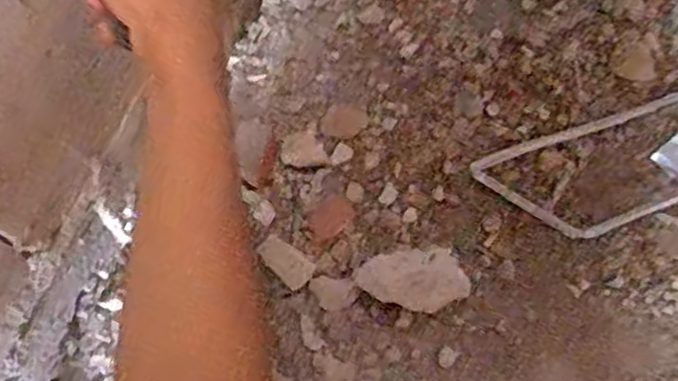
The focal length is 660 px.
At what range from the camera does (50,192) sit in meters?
0.522

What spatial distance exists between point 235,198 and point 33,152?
0.817 ft

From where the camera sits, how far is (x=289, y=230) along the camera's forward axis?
0.727 m

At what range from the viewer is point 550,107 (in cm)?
77.5

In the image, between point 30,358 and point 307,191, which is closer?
point 30,358

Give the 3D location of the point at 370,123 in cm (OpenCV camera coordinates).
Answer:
(3.7, -7.6, 77.5)

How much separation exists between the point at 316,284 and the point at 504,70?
1.108 feet

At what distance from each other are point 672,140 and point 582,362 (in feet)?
0.914

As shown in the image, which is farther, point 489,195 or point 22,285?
point 489,195

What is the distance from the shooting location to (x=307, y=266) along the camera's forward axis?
70.3cm

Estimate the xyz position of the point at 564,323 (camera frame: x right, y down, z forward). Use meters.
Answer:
(0.250, 0.147, 0.714)

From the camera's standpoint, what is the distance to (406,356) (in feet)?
2.224

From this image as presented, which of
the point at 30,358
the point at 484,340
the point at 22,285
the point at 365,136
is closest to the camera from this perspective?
the point at 22,285

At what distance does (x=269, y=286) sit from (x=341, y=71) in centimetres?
27.5

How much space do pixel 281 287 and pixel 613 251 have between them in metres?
0.366

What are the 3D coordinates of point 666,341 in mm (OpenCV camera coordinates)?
(349, 161, 684)

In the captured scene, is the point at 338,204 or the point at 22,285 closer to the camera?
the point at 22,285

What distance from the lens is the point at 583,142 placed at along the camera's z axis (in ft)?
2.488

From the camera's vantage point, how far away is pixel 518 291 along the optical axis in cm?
71.0

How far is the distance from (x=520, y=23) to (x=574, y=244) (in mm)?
277

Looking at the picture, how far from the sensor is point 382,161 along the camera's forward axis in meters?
0.759

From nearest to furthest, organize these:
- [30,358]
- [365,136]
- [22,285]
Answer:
1. [22,285]
2. [30,358]
3. [365,136]

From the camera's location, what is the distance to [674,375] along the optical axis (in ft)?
2.224
